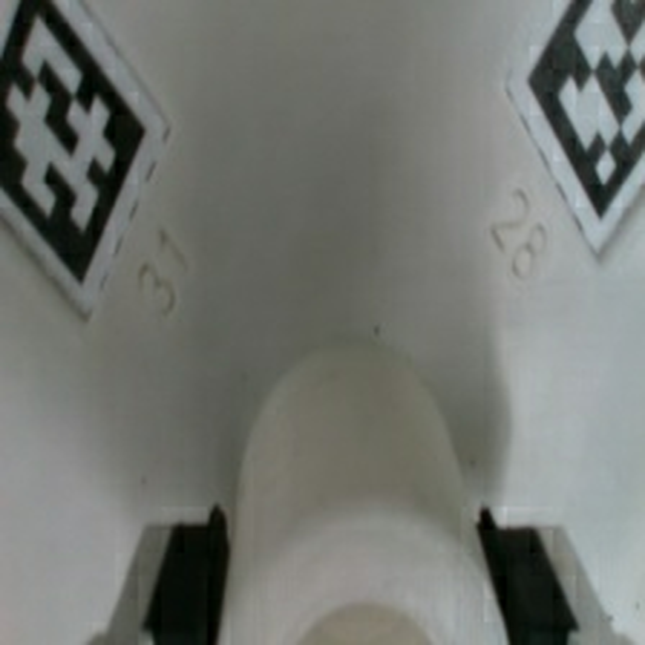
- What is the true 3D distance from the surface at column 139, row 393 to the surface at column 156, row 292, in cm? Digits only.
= 1.4
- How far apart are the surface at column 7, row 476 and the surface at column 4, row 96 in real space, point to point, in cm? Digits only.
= 4.6
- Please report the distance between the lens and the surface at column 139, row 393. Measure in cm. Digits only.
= 9.6
